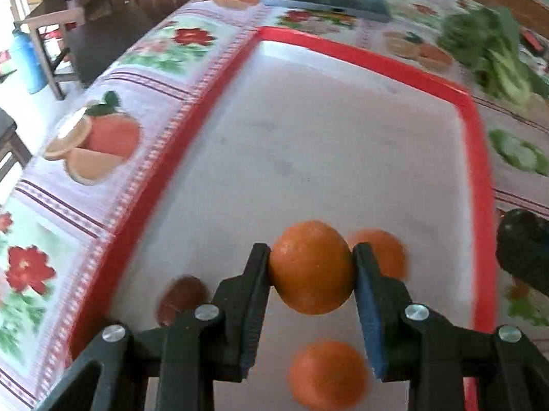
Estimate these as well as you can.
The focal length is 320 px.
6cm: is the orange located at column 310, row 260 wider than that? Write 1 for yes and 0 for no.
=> 0
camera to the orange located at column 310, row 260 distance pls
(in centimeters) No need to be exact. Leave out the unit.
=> 10
